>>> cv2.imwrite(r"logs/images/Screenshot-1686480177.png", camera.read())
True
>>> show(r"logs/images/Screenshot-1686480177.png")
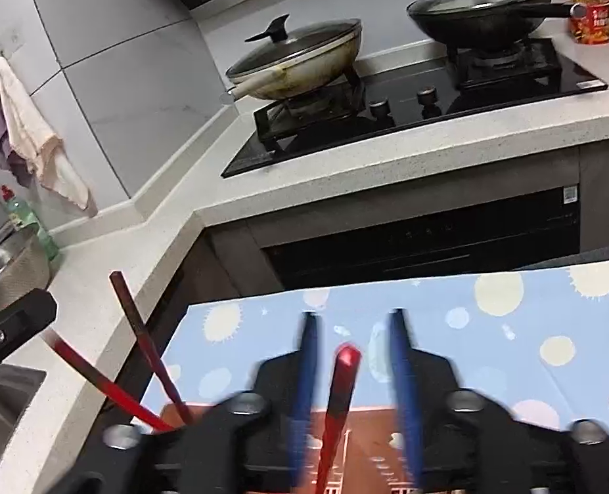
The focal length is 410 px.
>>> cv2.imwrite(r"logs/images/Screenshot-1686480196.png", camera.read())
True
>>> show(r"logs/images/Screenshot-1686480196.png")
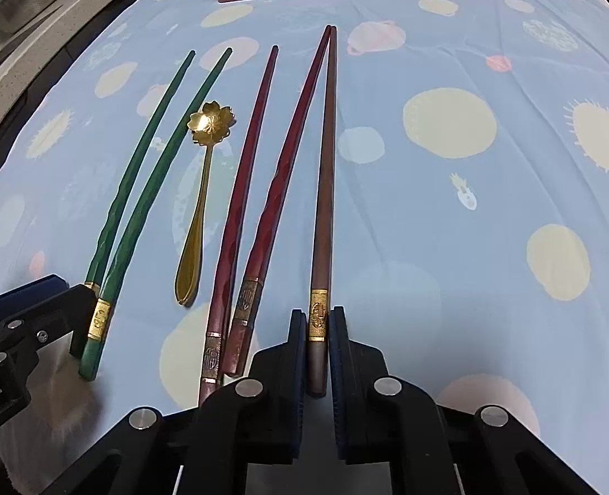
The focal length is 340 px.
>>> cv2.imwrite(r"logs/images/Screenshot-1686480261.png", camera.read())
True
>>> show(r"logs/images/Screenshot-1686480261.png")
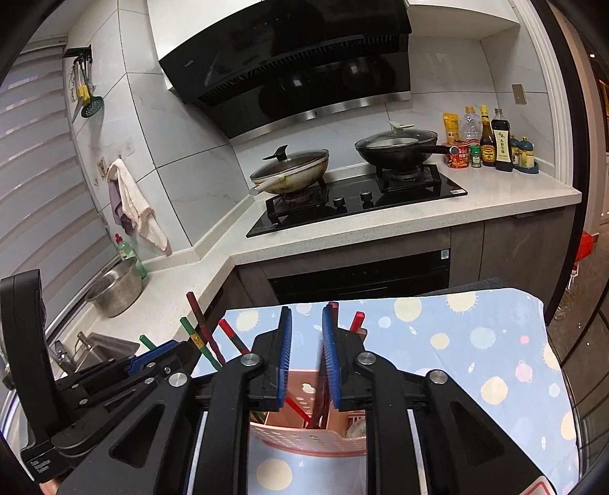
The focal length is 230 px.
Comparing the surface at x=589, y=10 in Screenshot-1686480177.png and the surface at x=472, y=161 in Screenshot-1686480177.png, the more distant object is the surface at x=589, y=10 in Screenshot-1686480177.png.
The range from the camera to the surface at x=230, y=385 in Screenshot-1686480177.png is 44 centimetres.
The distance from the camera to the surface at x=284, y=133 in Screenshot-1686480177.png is 85 centimetres.
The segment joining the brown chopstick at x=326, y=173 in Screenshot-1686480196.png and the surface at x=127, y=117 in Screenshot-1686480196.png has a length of 17 centimetres.
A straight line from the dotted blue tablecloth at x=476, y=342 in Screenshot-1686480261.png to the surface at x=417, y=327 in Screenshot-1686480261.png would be 11 centimetres long.
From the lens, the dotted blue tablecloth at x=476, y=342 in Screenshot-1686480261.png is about 29 centimetres away.
